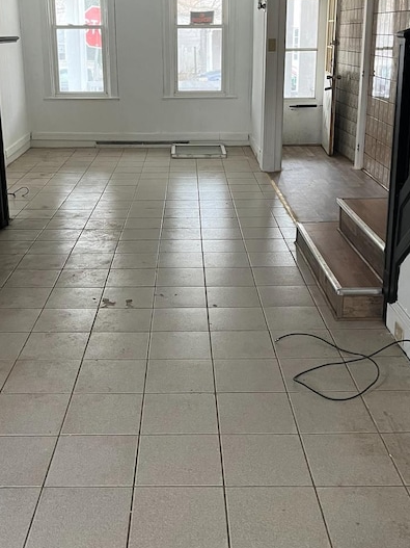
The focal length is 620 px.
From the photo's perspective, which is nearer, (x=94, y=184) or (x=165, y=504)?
(x=165, y=504)

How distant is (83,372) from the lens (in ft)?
9.94

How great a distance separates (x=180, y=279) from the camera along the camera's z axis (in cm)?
411

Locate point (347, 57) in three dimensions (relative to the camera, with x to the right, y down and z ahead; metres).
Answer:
(1.70, -2.58, 7.27)

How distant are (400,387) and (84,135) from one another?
6586 mm

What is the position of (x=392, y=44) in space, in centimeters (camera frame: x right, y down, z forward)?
(178, -217, 574)

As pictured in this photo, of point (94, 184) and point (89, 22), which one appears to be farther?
point (89, 22)

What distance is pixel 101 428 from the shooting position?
8.61ft

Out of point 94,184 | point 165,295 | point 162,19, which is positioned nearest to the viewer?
point 165,295

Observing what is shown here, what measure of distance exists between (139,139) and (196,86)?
3.50ft

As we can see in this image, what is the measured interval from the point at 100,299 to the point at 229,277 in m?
0.87

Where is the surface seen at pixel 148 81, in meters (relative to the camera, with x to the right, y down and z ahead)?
(-0.76, -2.59, 8.22)

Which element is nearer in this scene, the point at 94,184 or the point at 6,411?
the point at 6,411

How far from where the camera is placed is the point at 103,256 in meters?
4.54

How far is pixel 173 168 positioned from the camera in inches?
284

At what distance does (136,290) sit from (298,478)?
189 centimetres

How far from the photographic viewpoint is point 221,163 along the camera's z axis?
24.5ft

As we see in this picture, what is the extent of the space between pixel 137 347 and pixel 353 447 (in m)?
1.23

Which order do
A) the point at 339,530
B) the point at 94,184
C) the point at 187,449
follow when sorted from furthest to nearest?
the point at 94,184
the point at 187,449
the point at 339,530

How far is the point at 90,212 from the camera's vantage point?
5584mm

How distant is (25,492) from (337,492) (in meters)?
1.10

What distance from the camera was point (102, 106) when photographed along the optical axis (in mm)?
8326

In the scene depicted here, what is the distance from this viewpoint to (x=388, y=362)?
3.12 m
